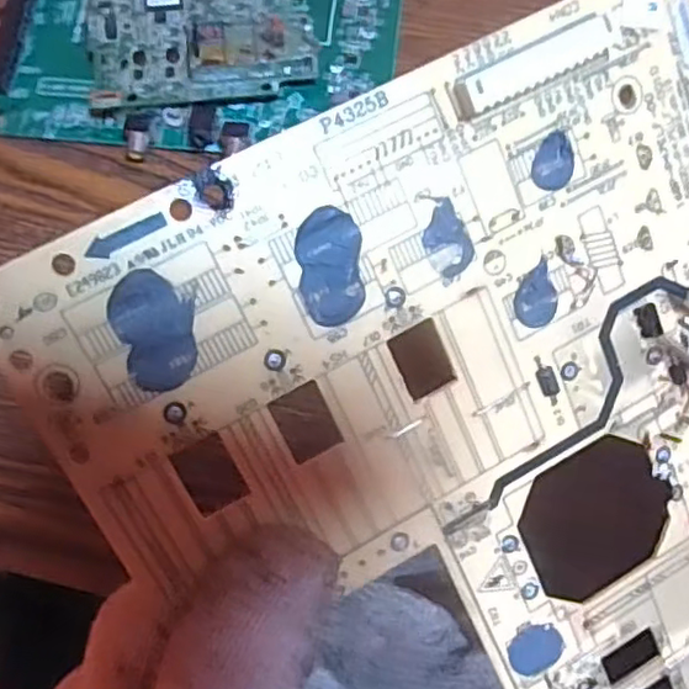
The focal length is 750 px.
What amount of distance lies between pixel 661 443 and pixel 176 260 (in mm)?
128

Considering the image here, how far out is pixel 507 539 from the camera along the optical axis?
182 mm

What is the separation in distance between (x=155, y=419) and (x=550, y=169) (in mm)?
101

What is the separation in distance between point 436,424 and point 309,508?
35 mm

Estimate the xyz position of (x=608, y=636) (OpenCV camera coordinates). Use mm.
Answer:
(71, 79, 196)

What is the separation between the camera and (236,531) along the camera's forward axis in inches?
6.35

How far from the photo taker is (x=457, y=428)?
6.81 inches

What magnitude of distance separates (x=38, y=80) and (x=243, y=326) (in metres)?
0.27

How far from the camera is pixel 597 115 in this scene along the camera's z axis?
17.2 cm

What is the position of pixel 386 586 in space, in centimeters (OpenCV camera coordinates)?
(1.1, 6.1, 18.4)

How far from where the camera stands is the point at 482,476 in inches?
6.97

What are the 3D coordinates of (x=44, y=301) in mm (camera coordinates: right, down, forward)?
(-56, -7, 144)

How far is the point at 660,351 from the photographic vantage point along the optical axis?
7.33 inches

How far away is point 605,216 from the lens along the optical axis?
0.18 meters

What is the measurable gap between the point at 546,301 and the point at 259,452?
74 millimetres

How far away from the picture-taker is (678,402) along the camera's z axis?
191 mm

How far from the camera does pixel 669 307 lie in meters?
0.18

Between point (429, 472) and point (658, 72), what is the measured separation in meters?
0.10
